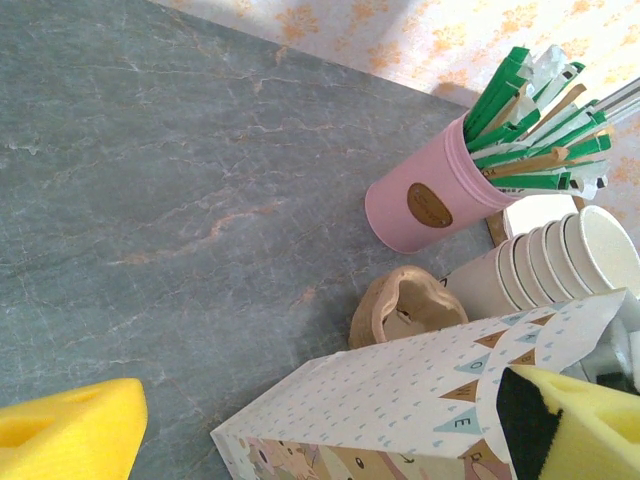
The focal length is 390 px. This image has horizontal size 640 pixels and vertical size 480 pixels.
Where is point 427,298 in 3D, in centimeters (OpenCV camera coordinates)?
(11.1, 5.7, 38.9)

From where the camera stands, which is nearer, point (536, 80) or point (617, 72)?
point (536, 80)

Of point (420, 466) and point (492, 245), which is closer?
point (420, 466)

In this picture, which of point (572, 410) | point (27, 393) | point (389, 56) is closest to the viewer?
point (572, 410)

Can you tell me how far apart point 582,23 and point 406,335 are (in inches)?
21.14

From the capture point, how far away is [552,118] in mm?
387

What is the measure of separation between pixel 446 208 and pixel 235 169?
222 millimetres

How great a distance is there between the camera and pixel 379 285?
370 mm

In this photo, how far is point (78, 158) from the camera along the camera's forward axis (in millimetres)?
341

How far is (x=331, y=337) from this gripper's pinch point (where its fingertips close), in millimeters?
311

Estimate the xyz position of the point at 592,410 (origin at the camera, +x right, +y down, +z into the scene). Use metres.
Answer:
(0.048, 0.029, 0.067)

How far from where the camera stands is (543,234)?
1.174ft

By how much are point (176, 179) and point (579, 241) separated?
1.191ft

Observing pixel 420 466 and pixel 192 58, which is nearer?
pixel 420 466

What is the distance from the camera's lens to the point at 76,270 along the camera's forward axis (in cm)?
30.8

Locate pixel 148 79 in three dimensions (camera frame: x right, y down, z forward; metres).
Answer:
(-0.172, -0.167, 0.404)

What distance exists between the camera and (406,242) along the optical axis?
0.47 metres

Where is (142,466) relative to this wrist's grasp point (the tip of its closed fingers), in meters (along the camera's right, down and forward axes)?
(-0.126, 0.129, 0.189)

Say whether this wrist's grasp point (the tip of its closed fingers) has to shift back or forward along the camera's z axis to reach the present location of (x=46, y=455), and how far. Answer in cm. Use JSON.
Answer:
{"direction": "back", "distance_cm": 3.0}

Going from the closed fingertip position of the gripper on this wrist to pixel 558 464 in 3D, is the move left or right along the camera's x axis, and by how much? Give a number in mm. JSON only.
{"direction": "right", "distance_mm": 43}

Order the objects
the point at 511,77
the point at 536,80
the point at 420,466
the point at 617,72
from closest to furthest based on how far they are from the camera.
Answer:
1. the point at 420,466
2. the point at 511,77
3. the point at 536,80
4. the point at 617,72

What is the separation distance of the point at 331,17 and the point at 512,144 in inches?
11.99

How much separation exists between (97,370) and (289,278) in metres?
0.18

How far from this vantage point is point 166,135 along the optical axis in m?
0.39

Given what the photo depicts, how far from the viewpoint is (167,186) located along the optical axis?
1.218ft

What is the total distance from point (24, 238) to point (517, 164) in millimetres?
401

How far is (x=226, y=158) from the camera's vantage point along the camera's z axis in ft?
1.36
